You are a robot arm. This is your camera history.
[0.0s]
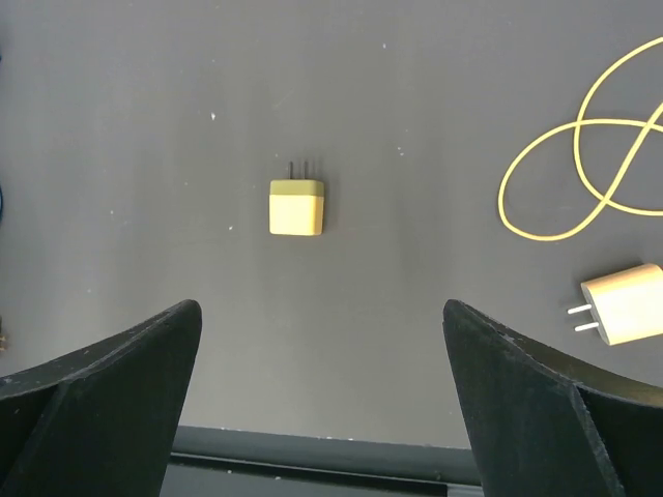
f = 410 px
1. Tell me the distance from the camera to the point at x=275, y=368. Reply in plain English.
Roughly 37.1 cm.
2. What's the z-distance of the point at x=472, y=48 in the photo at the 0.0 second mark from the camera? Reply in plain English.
Its depth is about 30.4 cm.
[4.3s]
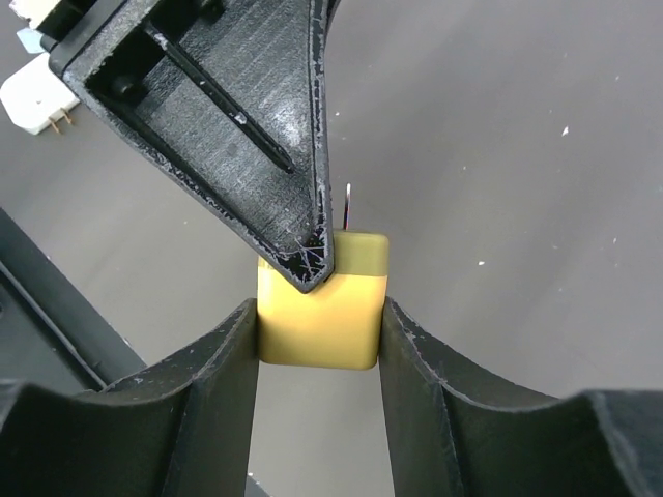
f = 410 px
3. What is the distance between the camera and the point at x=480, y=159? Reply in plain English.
About 27.3 cm from the camera.
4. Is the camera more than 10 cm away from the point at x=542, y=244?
yes
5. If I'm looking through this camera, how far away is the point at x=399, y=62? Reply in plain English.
Depth: 30.3 cm.
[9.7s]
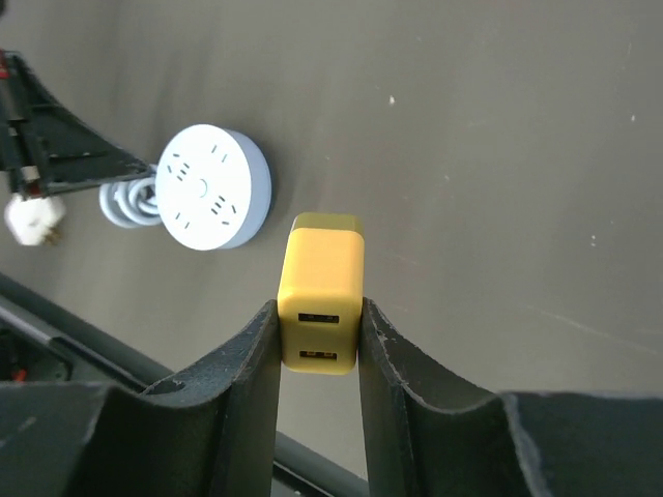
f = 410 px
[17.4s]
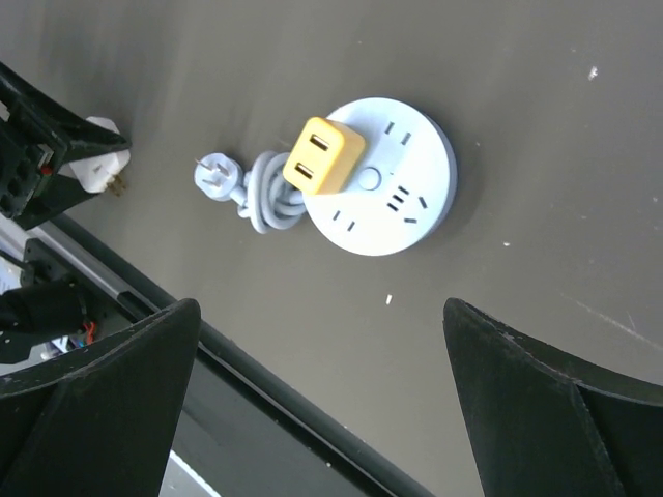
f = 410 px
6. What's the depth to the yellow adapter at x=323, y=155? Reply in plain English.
Maybe 22.2 cm.
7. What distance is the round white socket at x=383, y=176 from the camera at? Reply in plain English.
Somewhere near 25.6 cm.
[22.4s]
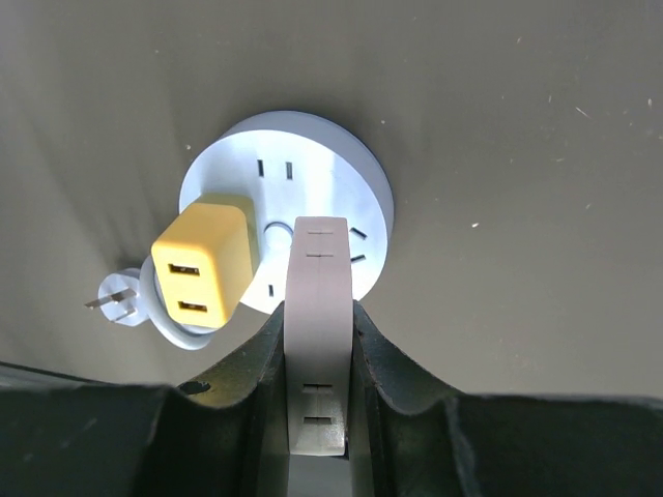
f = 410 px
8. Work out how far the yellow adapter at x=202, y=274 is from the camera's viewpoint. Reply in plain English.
15.0 cm or so.
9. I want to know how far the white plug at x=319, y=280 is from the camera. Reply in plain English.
Looks like 10.2 cm.
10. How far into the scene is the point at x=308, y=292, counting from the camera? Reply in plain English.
The depth is 9.9 cm.
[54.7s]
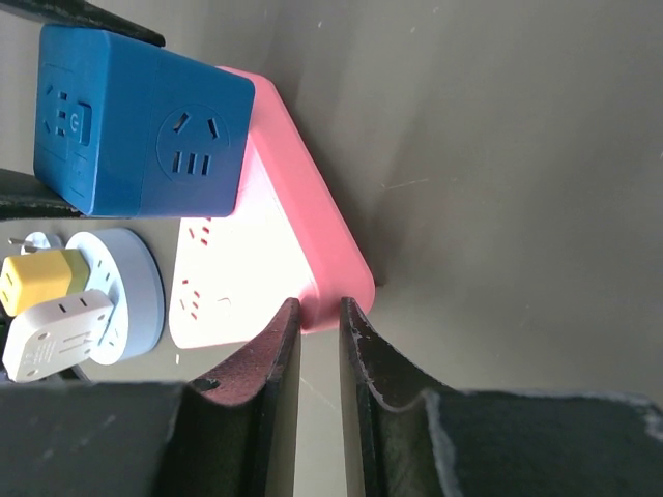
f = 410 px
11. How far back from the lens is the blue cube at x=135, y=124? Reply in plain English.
Approximately 13.8 cm.
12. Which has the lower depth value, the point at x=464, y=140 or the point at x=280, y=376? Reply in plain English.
The point at x=280, y=376 is nearer.
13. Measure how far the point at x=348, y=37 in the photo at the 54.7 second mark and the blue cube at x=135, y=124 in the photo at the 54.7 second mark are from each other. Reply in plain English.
Around 9.9 cm.
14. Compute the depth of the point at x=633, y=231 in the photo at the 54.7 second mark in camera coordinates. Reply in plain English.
Maybe 12.7 cm.
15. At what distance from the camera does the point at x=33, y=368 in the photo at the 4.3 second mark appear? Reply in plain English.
It's roughly 29.1 cm from the lens.
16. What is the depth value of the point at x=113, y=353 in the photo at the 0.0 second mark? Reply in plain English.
Looks like 9.2 cm.
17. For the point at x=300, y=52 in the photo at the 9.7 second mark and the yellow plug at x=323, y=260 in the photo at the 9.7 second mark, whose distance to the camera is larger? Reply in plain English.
Farther: the point at x=300, y=52 in the photo at the 9.7 second mark
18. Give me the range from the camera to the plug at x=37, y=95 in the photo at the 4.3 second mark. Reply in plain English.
It's about 34.1 cm away.
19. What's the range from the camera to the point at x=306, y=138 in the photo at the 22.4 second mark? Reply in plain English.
Looks like 16.1 cm.
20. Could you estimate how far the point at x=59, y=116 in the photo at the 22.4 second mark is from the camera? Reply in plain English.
21.3 cm, roughly.
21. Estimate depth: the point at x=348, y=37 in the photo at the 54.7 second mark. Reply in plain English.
17.8 cm, roughly.
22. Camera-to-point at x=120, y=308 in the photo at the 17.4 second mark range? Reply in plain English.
I'd say 42.4 cm.
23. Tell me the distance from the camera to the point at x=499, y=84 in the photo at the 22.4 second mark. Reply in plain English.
Its depth is about 15.9 cm.
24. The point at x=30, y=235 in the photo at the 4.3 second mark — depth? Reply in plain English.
The depth is 32.5 cm.
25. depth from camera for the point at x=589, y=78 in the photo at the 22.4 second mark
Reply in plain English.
The point at x=589, y=78 in the photo at the 22.4 second mark sits about 15.1 cm away.
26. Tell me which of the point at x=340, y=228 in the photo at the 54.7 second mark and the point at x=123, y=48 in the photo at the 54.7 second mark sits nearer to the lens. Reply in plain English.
The point at x=123, y=48 in the photo at the 54.7 second mark, I think.
